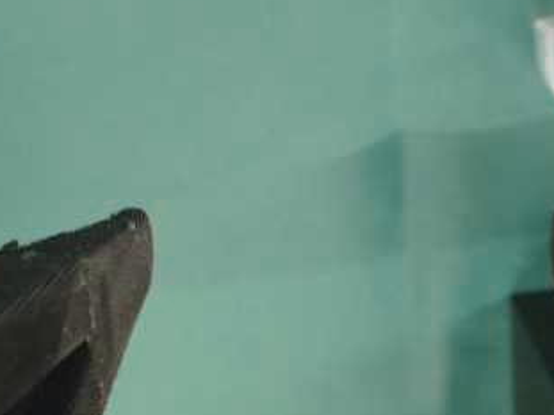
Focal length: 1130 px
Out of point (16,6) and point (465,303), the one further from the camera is point (465,303).
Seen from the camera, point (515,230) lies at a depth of 412 mm.
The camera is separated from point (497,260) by 416 mm.
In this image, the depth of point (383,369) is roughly 431 mm.
